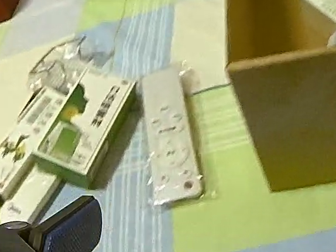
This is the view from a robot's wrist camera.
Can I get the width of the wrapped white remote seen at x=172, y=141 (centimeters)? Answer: about 4.1 centimeters
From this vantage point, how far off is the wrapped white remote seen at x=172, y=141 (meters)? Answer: about 0.370 meters
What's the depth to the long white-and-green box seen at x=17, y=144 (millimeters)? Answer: about 395 millimeters
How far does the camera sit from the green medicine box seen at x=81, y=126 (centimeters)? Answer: about 38.0 centimeters
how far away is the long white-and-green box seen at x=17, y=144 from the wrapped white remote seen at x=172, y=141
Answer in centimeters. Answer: about 16.0 centimeters
